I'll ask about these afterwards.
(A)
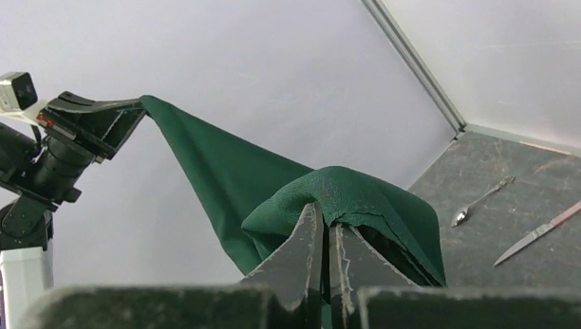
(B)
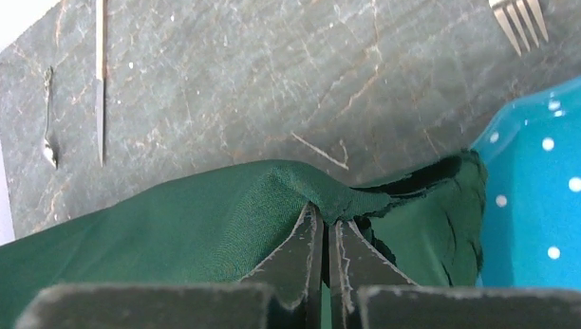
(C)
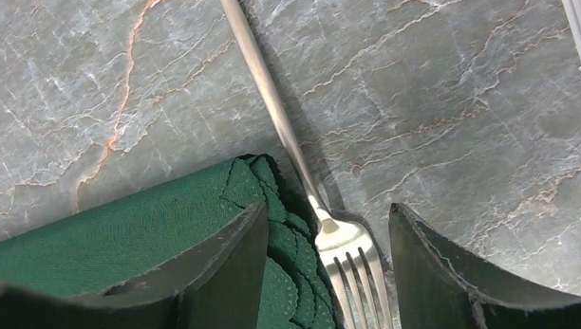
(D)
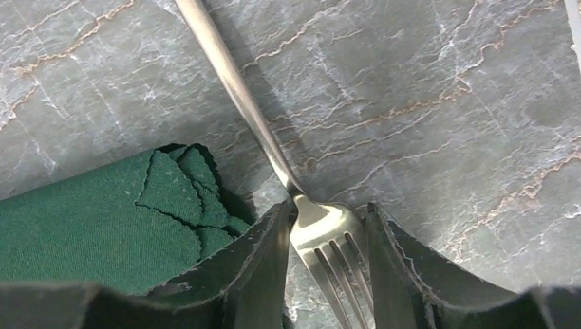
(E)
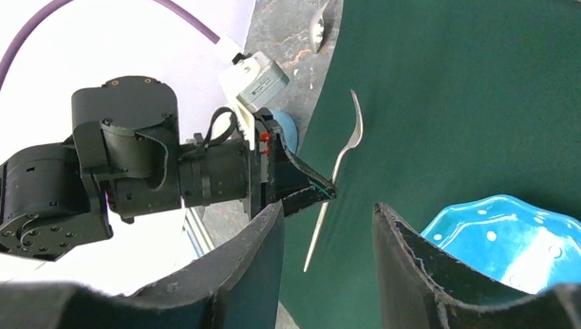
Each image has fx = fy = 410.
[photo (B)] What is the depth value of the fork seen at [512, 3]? About 25.8 centimeters
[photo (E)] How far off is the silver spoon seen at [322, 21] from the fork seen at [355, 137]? About 16.8 centimeters
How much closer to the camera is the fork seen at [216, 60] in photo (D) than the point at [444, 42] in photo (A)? 71.0 centimeters
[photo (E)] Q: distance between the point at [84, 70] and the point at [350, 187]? About 51.8 centimeters
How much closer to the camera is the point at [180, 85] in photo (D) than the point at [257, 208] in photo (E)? 21.9 centimeters
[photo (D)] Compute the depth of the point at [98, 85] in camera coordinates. About 16.2 centimeters
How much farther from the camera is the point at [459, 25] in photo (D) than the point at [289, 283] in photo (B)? 5.8 centimeters
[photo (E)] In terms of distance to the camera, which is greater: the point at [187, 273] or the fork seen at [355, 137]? The fork seen at [355, 137]
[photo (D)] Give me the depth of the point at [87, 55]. About 16.1 centimeters
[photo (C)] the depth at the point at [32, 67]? About 25.8 centimeters
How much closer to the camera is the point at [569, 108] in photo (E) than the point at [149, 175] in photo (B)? 27.1 centimeters
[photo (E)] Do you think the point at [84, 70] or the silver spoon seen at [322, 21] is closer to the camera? The silver spoon seen at [322, 21]
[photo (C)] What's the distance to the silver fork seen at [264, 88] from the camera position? About 19.3 centimeters
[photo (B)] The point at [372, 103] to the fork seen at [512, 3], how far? About 12.2 centimeters
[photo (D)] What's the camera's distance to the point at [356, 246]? About 15.2 centimeters
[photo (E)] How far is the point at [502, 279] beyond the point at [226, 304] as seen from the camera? About 22.7 centimeters
